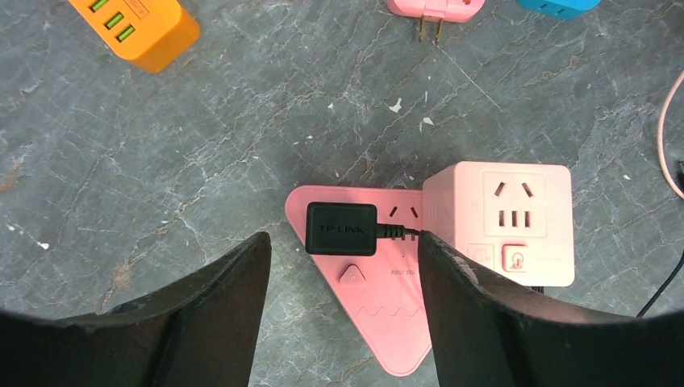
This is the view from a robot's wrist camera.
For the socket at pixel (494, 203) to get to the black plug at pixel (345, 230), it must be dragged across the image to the left.
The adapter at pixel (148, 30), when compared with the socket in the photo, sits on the left.
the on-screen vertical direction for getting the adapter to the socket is down
